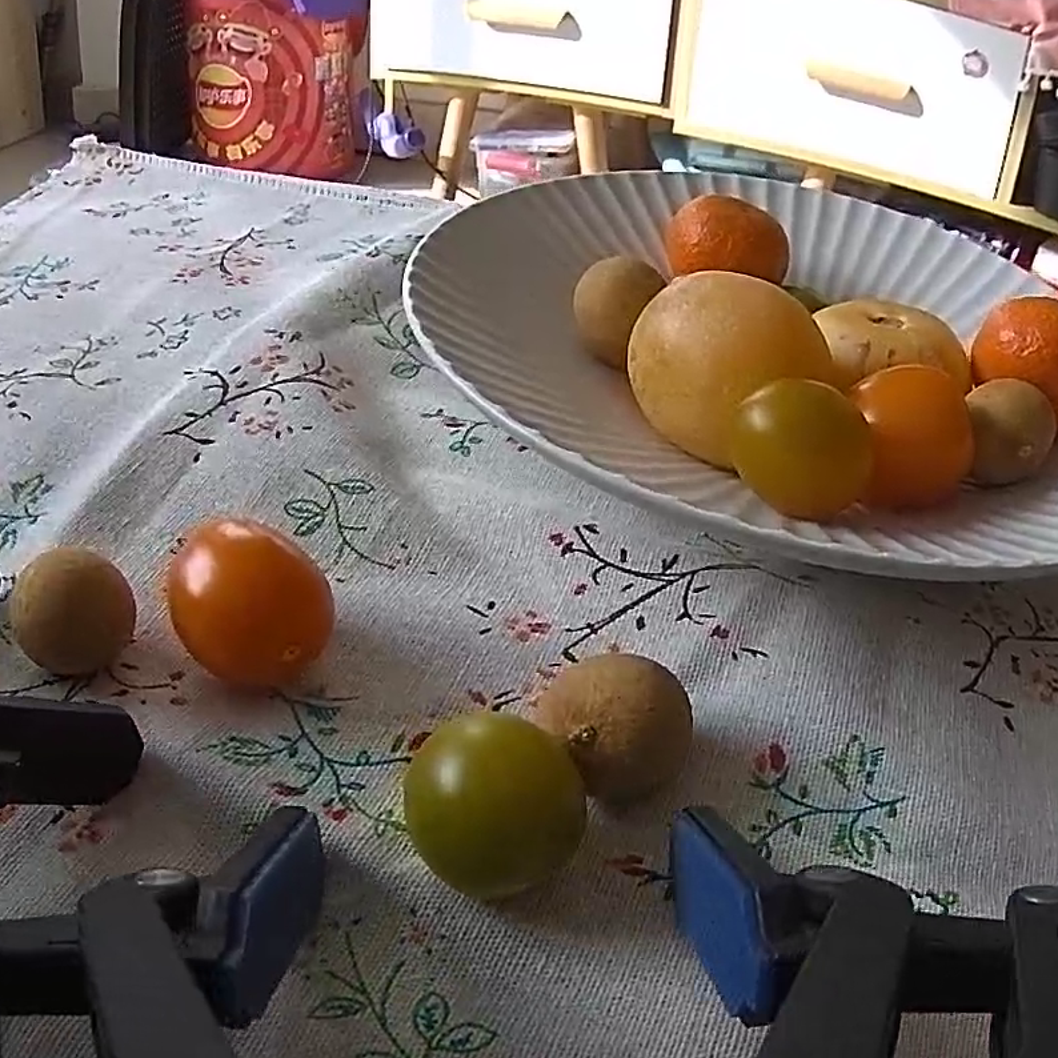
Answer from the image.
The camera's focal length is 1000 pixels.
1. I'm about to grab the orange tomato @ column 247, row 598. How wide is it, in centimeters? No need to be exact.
Somewhere near 3 cm.
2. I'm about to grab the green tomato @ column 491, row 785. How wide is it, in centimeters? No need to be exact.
Somewhere near 3 cm.
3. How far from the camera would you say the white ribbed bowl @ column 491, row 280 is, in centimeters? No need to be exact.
26 cm from the camera.
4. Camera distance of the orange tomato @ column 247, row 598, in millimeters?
Depth: 175 mm.
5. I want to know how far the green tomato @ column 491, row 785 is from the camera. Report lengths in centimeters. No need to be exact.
I'd estimate 15 cm.
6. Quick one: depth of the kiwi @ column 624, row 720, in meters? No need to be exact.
0.16 m, roughly.
